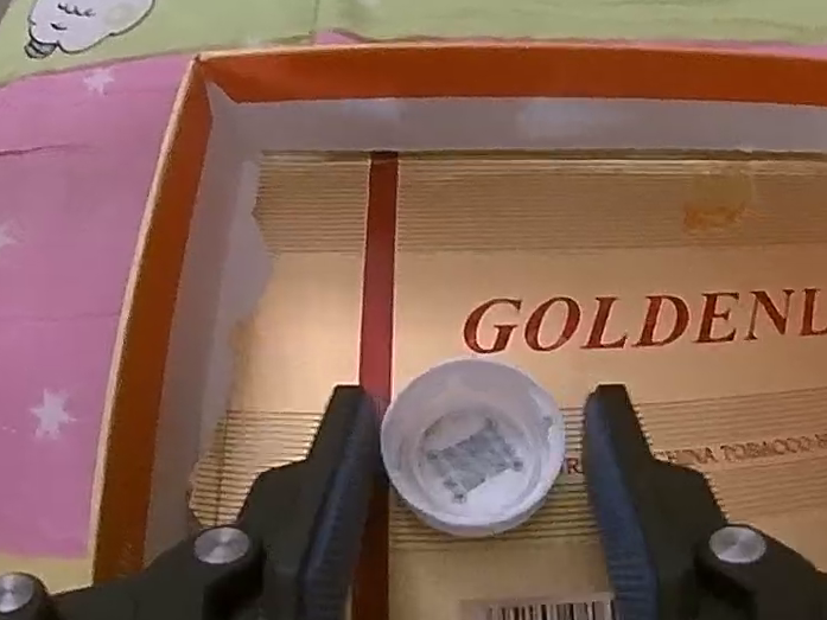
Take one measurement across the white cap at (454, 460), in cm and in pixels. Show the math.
Actual size ~ 2.9 cm
Edges: (406, 501), (541, 389)
Size in pixels = sqrt((541 - 406)**2 + (501 - 389)**2) = 175 px
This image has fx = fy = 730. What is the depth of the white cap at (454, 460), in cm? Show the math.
Distance = focal length * actual size / size in pixels = 730 * 2.9 / 175 = 12.1 cm
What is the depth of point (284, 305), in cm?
13.9
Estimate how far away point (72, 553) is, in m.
0.111
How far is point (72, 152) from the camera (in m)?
0.163
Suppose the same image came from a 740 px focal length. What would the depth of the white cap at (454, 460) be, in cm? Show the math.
Distance = focal length * actual size / size in pixels = 740 * 2.9 / 175 = 12.3 cm
